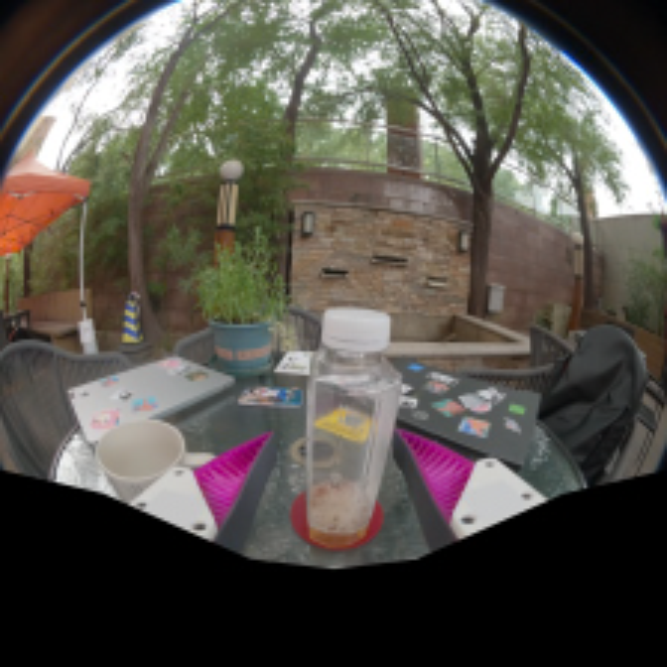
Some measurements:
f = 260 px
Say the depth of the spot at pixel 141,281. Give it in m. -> Around 2.48 meters.
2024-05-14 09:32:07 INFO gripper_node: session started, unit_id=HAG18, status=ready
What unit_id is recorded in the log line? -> The unit_id recorded in the log line is HAG18.
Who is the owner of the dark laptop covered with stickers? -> The owner of the dark laptop cannot be determined from the photo.
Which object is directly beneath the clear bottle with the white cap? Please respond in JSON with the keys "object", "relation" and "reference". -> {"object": "red disc", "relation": "under", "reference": "clear bottle"}
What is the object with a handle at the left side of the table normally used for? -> Drinking beverages
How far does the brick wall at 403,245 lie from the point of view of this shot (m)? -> Around 3.18 meters.
